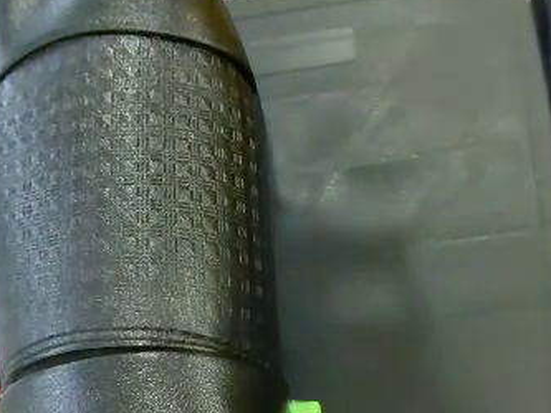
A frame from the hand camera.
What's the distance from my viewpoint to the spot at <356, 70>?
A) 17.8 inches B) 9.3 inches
B
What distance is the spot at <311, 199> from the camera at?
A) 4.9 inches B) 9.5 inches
B
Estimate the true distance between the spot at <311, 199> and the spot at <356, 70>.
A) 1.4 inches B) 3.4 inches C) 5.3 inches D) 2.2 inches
D
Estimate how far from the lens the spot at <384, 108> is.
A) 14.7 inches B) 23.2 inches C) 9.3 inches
C
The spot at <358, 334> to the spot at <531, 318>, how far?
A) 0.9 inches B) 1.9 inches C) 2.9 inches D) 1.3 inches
C
